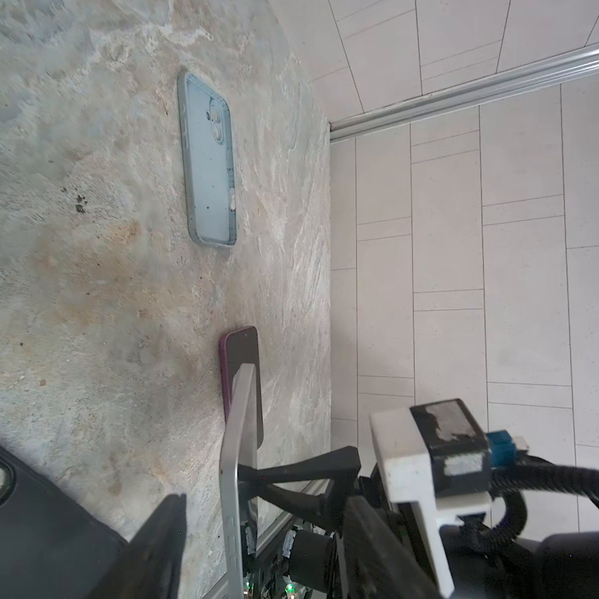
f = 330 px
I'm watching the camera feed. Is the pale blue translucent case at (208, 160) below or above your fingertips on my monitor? above
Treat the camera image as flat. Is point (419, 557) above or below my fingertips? below
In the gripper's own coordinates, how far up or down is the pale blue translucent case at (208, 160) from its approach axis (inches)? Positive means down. -2.8
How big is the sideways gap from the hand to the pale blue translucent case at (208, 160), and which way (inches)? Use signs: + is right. -2.2
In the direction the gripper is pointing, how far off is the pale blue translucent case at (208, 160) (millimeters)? 320
